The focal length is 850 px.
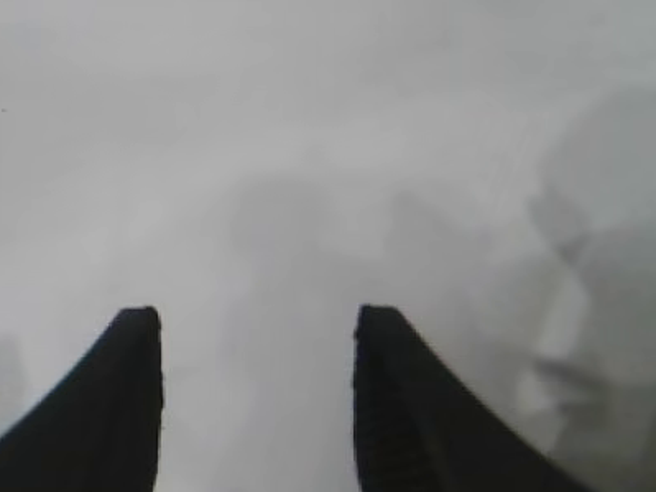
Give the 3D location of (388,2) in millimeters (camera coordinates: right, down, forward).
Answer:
(24, -97, 336)

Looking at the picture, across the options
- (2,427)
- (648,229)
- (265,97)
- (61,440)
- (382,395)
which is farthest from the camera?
(648,229)

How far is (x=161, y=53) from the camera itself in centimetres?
29.0

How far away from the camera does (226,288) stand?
0.28 m

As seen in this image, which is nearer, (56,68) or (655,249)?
(56,68)

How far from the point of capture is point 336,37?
12.67 inches

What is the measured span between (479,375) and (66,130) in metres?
0.16

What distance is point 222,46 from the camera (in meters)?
0.30

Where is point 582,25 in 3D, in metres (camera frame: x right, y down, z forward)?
(0.111, -0.097, 0.377)

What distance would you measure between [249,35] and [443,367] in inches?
8.84

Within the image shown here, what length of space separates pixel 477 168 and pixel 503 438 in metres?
0.25

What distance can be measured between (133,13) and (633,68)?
22.2 cm

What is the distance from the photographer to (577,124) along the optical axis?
359 millimetres

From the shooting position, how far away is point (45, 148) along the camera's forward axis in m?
0.26

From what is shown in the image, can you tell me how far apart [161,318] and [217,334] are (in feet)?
0.06

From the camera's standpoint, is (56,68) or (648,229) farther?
(648,229)

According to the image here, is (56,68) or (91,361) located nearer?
(91,361)

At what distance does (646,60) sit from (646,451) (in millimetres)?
170

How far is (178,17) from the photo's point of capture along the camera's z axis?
0.970ft

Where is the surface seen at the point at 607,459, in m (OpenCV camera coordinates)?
(0.098, 0.075, 0.317)

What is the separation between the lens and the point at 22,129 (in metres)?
0.26

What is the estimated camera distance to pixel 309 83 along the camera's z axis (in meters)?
0.31

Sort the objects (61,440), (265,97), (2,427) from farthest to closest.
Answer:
(265,97) > (2,427) > (61,440)
